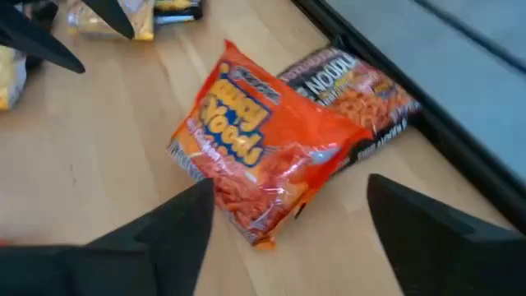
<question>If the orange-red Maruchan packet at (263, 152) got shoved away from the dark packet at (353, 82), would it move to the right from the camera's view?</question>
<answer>no</answer>
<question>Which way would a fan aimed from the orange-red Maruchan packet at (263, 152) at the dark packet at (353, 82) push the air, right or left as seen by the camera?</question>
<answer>right</answer>
